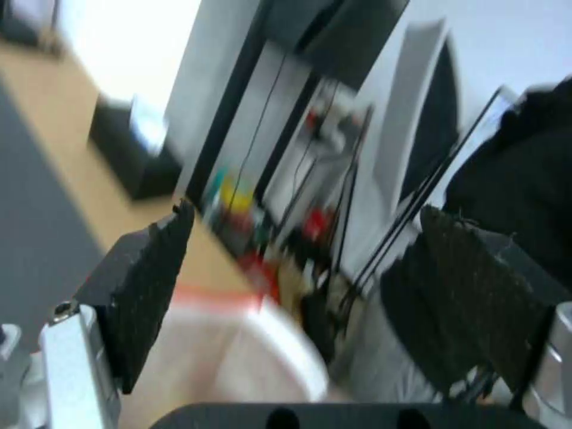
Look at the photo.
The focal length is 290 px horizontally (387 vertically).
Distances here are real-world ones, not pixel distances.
Q1. Pixel (x=354, y=190) to pixel (x=488, y=166), how far?
A1. 1.944 m

Q2. Pixel (x=207, y=76) to pixel (x=347, y=236), how far?
A2. 2.052 m

Q3. Pixel (x=403, y=394) to pixel (x=341, y=269), how far?
A3. 1.972 m

